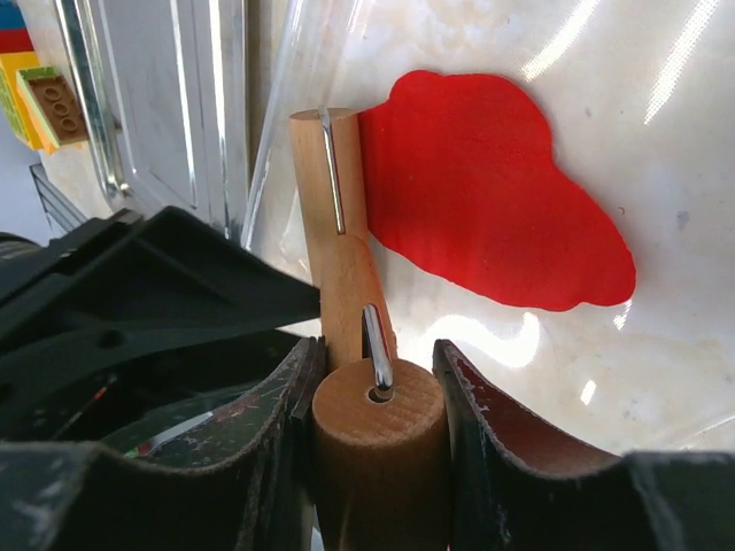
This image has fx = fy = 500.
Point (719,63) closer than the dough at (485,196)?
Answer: Yes
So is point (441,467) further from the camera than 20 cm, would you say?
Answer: No
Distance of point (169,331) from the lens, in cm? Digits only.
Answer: 18.0
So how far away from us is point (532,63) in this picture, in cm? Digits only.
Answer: 16.2
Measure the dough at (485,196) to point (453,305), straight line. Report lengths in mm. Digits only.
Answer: 61
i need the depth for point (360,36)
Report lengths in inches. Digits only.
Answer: 8.3
